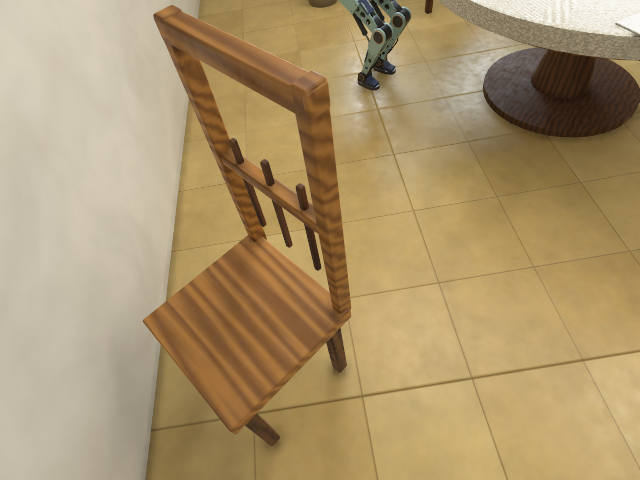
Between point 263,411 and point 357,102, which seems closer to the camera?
point 263,411

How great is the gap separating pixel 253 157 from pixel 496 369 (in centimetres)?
167.7

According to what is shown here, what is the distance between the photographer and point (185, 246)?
2038mm

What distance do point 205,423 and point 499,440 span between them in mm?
1066

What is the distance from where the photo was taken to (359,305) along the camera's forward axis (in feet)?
5.709

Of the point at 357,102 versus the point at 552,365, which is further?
the point at 357,102

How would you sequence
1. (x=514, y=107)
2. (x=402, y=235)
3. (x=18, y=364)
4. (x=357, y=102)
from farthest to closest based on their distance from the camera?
(x=357, y=102) > (x=514, y=107) > (x=402, y=235) > (x=18, y=364)

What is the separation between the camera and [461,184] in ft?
6.801

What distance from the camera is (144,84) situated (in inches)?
80.66

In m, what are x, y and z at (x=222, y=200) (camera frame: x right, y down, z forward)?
(-0.534, -0.216, 2.196)

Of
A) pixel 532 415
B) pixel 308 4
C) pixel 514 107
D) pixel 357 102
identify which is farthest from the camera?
pixel 308 4

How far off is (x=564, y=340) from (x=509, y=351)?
218 mm

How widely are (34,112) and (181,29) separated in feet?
2.397

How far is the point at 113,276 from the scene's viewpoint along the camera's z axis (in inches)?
57.27

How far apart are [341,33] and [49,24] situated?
2233mm

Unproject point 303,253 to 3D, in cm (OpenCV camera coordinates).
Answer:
(-8.0, 6.5, 193.2)

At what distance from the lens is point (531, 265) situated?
5.773 ft

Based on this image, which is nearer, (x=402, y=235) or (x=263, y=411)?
(x=263, y=411)

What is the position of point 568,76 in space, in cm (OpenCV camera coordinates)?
(136.2, -89.6, 219.7)

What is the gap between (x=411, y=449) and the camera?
1399 mm

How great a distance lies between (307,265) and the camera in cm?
189.0

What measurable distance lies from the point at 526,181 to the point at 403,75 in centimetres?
114.0

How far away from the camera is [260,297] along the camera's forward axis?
4.068 feet
